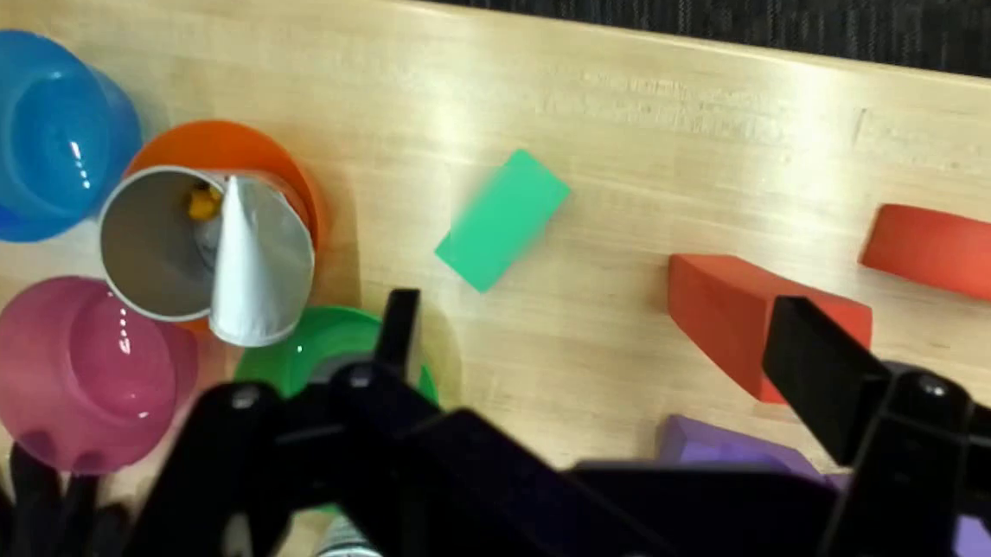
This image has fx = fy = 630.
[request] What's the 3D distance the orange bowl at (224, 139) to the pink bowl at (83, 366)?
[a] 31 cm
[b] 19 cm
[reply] b
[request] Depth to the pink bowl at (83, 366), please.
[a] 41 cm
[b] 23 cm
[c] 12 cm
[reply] a
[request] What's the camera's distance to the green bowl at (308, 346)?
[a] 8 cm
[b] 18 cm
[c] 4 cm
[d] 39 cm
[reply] d
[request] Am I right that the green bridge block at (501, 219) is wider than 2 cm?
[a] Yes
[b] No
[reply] a
